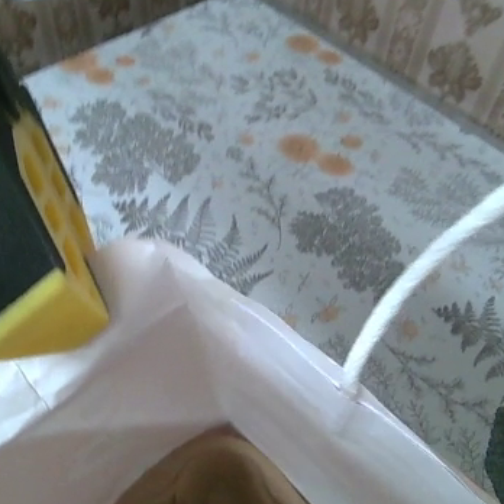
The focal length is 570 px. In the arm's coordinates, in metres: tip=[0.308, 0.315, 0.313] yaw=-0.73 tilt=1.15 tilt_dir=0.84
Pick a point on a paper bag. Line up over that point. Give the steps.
Paper bag: at (45, 438)
Where the gripper would land: below the image
Gap right in the image ≈ -0.055 m
Gap up in the image ≈ 0.034 m
Image right, in the arm's axes = (cos(yaw), sin(yaw)) = (cos(-0.73), sin(-0.73)) = (0.745, -0.667)
Image up, in the arm's axes = (-sin(yaw), cos(yaw)) = (0.667, 0.745)
Move = gap right * image right + gap up * image up = -0.055 * (0.745, -0.667) + 0.034 * (0.667, 0.745) = (-0.018, 0.062) m
Target = tip + move = (0.308, 0.315) + (-0.018, 0.062) = (0.290, 0.377) m
Distance to move = sqrt((-0.018)^2 + 0.062^2) = 0.065 m
Already lined up (within 0.02 m)? 0.065 >= 0.02, so no
